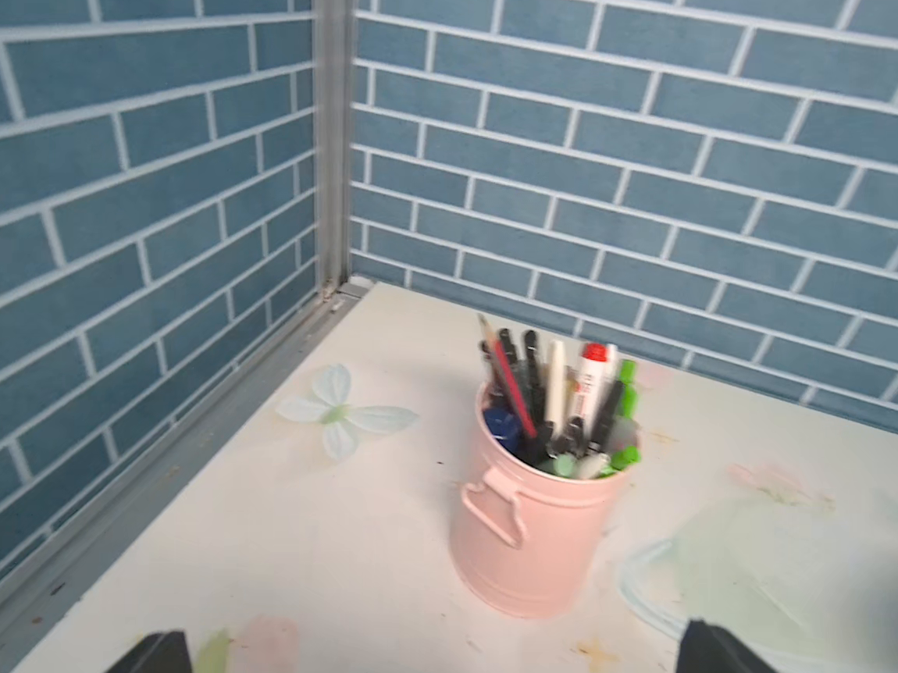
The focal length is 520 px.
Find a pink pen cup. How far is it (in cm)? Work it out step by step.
Position in the image: (529, 519)
Opposite edges: (462, 486), (597, 546)
Apparent size = √((597 − 462)² + (546 − 486)²) = 148 px
Real size ≈ 8.0 cm
Depth = focal length × real size ÷ apparent size = 520 × 8.0 ÷ 148 = 28.1 cm
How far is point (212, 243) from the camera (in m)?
0.472
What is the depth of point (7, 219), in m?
0.304
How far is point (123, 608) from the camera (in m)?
0.298
